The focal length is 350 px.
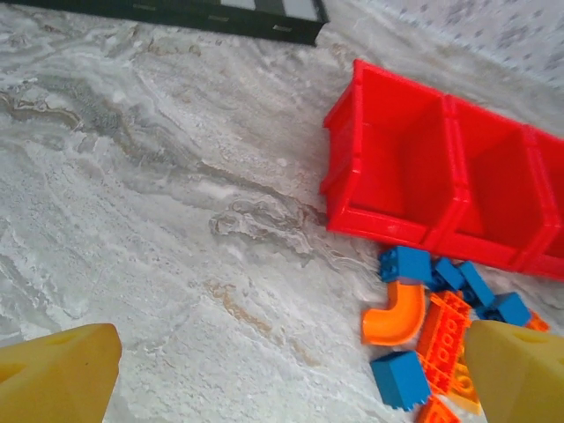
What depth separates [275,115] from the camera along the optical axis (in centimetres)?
39.9

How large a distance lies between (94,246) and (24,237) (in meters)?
0.051

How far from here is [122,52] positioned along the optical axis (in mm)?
362

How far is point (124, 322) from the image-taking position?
0.881 feet

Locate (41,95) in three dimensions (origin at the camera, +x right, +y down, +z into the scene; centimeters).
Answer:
(-22.5, -10.8, 31.5)

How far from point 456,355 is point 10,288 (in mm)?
386

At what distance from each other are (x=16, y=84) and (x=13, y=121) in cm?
4.0

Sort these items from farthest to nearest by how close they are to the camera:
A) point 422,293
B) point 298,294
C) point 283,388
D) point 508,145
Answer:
1. point 508,145
2. point 422,293
3. point 298,294
4. point 283,388

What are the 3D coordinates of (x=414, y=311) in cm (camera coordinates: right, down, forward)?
(12.8, 9.9, 34.3)

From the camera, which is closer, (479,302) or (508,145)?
(479,302)

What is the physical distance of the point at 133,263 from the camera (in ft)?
0.942

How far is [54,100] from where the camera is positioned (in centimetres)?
31.7

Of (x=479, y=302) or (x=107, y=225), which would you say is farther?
(x=479, y=302)

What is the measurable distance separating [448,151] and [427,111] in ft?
0.239

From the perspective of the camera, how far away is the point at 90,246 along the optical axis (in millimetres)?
281

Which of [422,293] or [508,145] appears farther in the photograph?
[508,145]

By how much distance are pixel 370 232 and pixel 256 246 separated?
113 mm

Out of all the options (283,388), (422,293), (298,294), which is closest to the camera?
(283,388)

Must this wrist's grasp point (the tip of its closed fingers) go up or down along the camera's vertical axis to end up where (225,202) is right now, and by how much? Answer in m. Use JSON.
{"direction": "up", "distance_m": 0.045}

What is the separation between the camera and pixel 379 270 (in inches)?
14.42

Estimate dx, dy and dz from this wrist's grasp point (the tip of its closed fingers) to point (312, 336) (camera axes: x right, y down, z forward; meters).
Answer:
(0.023, 0.078, 0.222)

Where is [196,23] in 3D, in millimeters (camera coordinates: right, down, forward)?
(-105, -219, 398)

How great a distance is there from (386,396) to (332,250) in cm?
14.1

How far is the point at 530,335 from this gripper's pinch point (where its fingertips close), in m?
0.058

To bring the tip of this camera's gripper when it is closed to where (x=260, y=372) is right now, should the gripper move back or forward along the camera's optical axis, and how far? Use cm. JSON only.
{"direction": "forward", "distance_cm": 19.6}

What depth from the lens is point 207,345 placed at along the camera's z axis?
28.3 centimetres

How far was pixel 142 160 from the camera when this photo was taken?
0.324m
